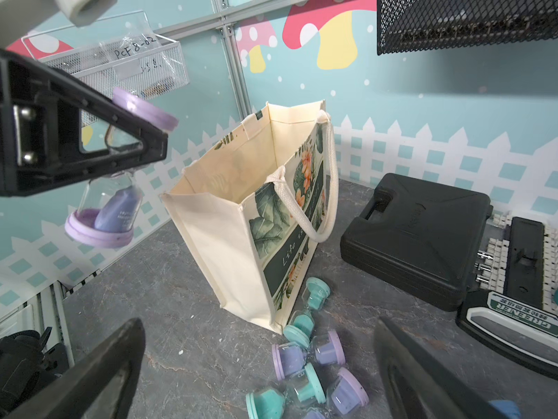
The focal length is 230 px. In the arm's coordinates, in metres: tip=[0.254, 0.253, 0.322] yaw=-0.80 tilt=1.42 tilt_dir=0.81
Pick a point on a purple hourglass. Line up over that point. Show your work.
Purple hourglass: pixel (104, 218)
Where the gripper would land: below the picture
Gap right in the picture ≈ -0.106 m
Gap up in the picture ≈ 0.076 m
Picture right, in the arm's axes = (cos(yaw), sin(yaw)) = (cos(-0.80), sin(-0.80)) = (0.697, -0.717)
Picture up, in the arm's axes = (-sin(yaw), cos(yaw)) = (0.717, 0.697)
Move = gap right × picture right + gap up × picture up = -0.106 × (0.697, -0.717) + 0.076 × (0.717, 0.697) = (-0.019, 0.129) m
Target = tip + move = (0.254, 0.253) + (-0.019, 0.129) = (0.235, 0.382) m
Distance to move = √((-0.019)² + 0.129²) = 0.130 m
Already lined up (within 0.02 m)? 0.130 ≥ 0.02, so no
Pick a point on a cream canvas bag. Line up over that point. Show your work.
Cream canvas bag: pixel (219, 232)
Where the gripper would land: below the picture
Gap right in the picture ≈ -0.077 m
Gap up in the picture ≈ 0.179 m
Picture right, in the arm's axes = (cos(yaw), sin(yaw)) = (cos(-0.80), sin(-0.80)) = (0.697, -0.717)
Picture up, in the arm's axes = (-sin(yaw), cos(yaw)) = (0.717, 0.697)
Move = gap right × picture right + gap up × picture up = -0.077 × (0.697, -0.717) + 0.179 × (0.717, 0.697) = (0.075, 0.180) m
Target = tip + move = (0.254, 0.253) + (0.075, 0.180) = (0.329, 0.433) m
Distance to move = √(0.075² + 0.180²) = 0.195 m
Already lined up (within 0.02 m)? 0.195 ≥ 0.02, so no
